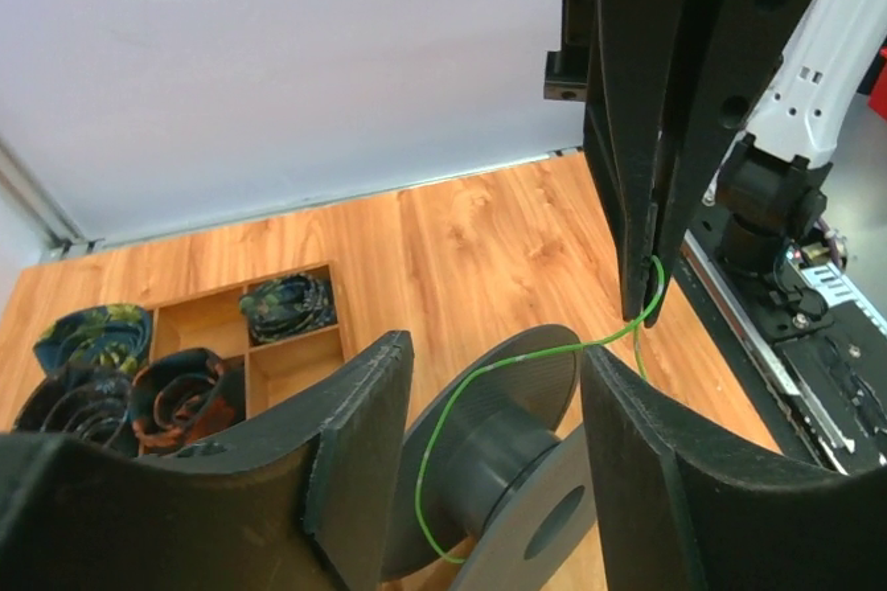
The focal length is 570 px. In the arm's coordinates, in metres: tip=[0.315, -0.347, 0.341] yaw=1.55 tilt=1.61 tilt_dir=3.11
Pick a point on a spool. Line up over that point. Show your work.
Spool: pixel (517, 517)
Going straight down, the gripper lands: below the picture
Error right in the picture ≈ -0.008 m
Error up in the picture ≈ 0.012 m
Picture right, in the arm's axes = (cos(yaw), sin(yaw)) = (cos(1.55), sin(1.55)) = (0.021, 1.000)
Picture up, in the arm's axes = (-sin(yaw), cos(yaw)) = (-1.000, 0.021)
Move = error right × picture right + error up × picture up = -0.008 × (0.021, 1.000) + 0.012 × (-1.000, 0.021) = (-0.012, -0.008) m
Target = tip + move = (0.315, -0.347) + (-0.012, -0.008) = (0.303, -0.355) m
Distance to move = √((-0.012)² + (-0.008)²) = 0.014 m
Lined up already (within 0.02 m)? 0.014 < 0.02, so yes
